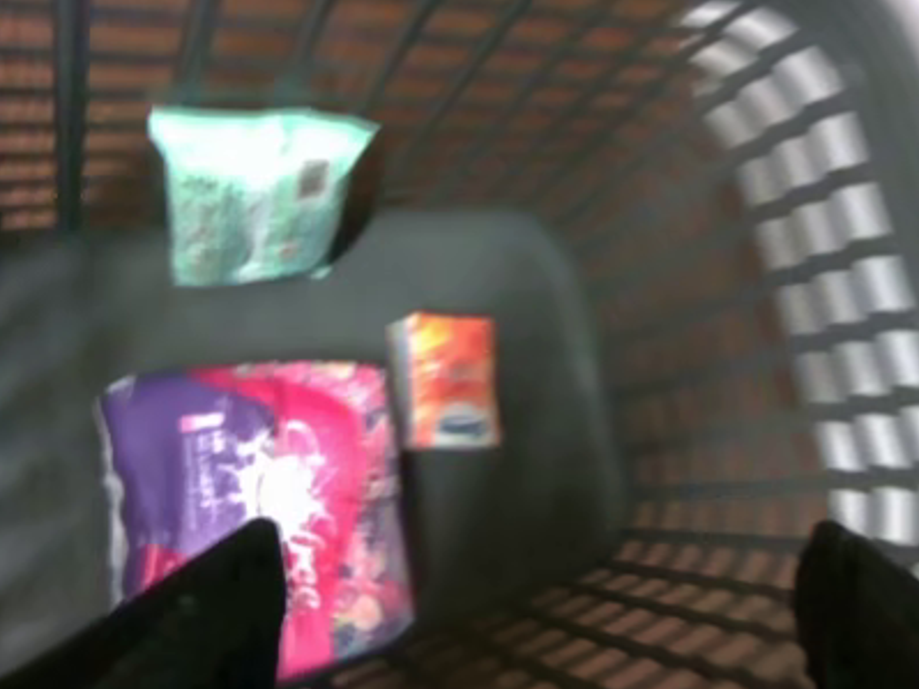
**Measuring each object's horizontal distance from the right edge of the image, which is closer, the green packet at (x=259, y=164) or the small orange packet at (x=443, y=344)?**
the small orange packet

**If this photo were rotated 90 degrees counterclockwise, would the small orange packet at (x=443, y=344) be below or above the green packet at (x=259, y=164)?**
above

